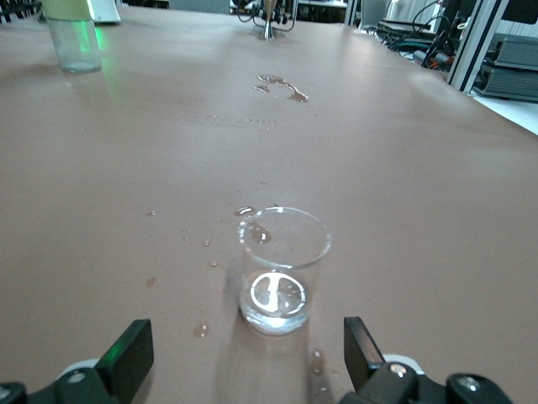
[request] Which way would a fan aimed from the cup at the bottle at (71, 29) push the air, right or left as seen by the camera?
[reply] left
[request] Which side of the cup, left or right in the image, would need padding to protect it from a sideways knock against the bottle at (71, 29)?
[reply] left
